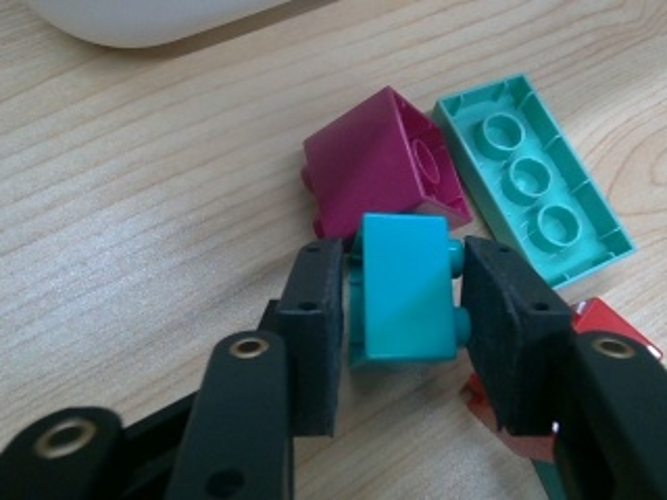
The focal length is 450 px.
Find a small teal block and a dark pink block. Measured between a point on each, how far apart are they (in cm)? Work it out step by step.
Small teal block: at (401, 290), depth ≈ 8.7 cm
Dark pink block: at (376, 165), depth ≈ 10.9 cm
Difference in the image plane ≈ 2.8 cm
Depth difference = 10.9 - 8.7 = 2.2 cm
Distance = √(difference in the image plane² + depth difference²) = √(2.8² + 2.2²) = 3.6 cm
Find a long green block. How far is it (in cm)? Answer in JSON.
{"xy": [530, 178], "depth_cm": 13.5}
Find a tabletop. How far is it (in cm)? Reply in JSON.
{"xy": [82, 209], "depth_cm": 12.2}
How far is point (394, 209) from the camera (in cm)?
9.0
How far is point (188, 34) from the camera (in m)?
0.132
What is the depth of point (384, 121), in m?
0.109
